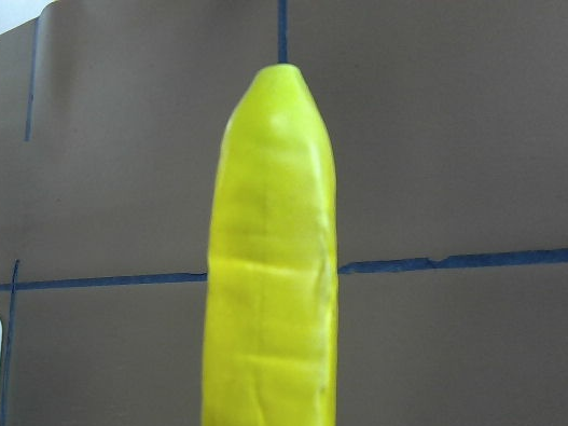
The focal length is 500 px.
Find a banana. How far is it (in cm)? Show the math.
Location: (272, 299)
Opposite edges: (208, 289), (336, 292)
Size in the image = sqrt((336 - 208)**2 + (292 - 289)**2) = 128 px
Real size ~ 3.1 cm
Distance from the camera = focal length * real size / size in the image = 500 * 3.1 / 128 = 12.1 cm
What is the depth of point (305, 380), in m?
0.11
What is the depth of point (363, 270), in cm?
42.3
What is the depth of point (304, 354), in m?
0.11
